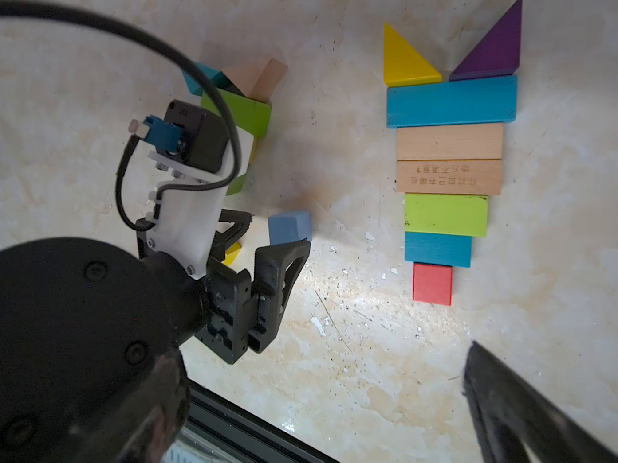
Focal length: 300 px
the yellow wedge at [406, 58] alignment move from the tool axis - 2.3 inches to the right, then 3.0 inches up
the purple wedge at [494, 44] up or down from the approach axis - Up
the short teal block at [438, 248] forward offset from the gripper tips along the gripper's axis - 5.4 inches
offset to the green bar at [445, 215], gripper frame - 3.7 inches to the right, then 1.1 inches down, then 5.7 inches forward
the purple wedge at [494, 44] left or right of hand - Right
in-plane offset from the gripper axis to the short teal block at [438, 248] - 3.6 inches to the right, then 2.1 inches down
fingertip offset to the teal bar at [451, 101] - 3.7 inches to the right, then 2.0 inches up, then 6.7 inches forward
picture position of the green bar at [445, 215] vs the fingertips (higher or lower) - Higher
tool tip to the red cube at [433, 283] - 6.9 inches
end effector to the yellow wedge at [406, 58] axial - 7.0 inches
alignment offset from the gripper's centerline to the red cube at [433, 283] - 3.5 inches to the right, then 3.1 inches down
